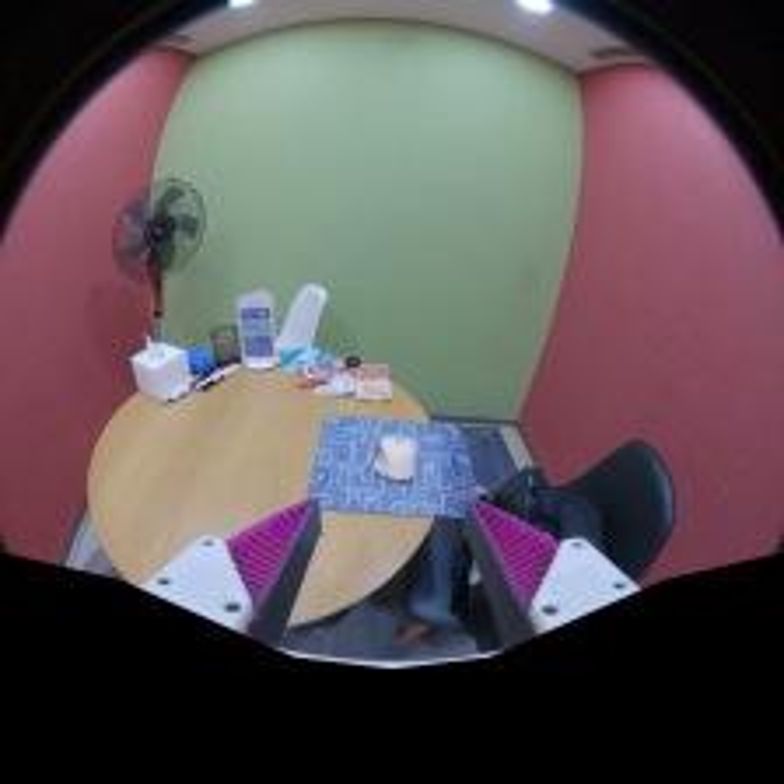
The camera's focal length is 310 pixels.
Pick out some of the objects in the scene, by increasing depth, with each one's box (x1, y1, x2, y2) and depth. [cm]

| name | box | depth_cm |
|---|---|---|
| blue patterned mouse pad | [308, 416, 476, 518] | 51.2 |
| beige computer mouse | [374, 434, 416, 480] | 51.4 |
| white tissue box | [133, 343, 192, 399] | 56.5 |
| white sign holder | [238, 290, 276, 371] | 74.4 |
| orange snack packet | [298, 357, 336, 388] | 75.5 |
| white chair | [276, 284, 329, 350] | 123.7 |

